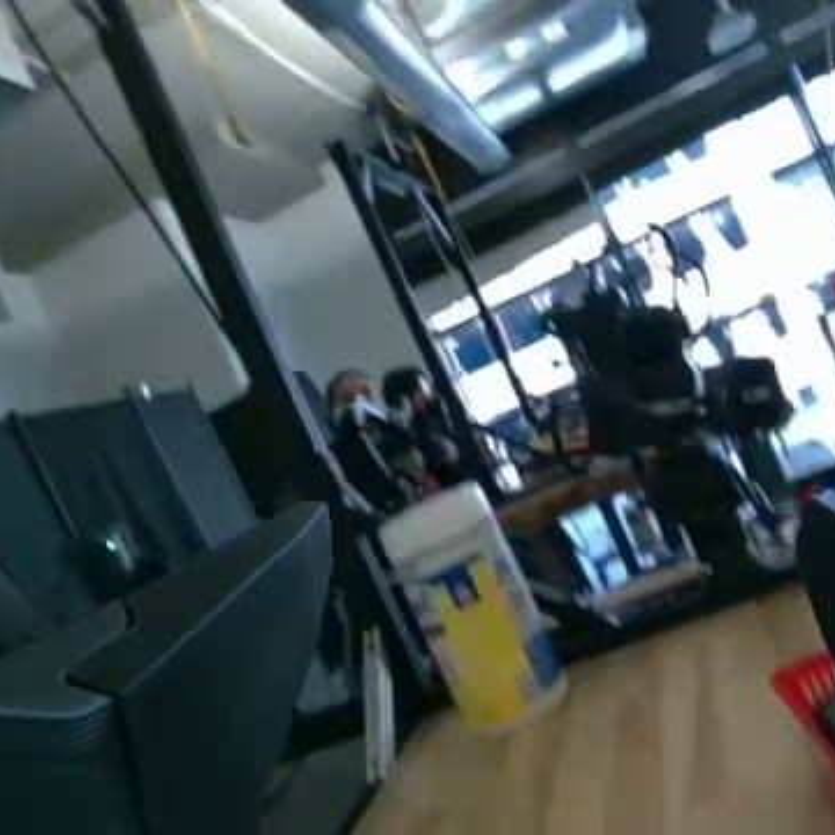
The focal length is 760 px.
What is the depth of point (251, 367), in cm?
79.5
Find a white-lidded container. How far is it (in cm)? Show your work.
Location: (451, 555)
Edge pixels: (426, 501), (523, 719)
Size in pixels = √((523 - 426)² + (719 - 501)²) = 239 px
Real size ≈ 21.5 cm
Depth = focal length · real size / size in pixels = 760 · 21.5 / 239 = 68.4 cm
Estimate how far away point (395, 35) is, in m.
2.925
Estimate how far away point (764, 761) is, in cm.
48.1
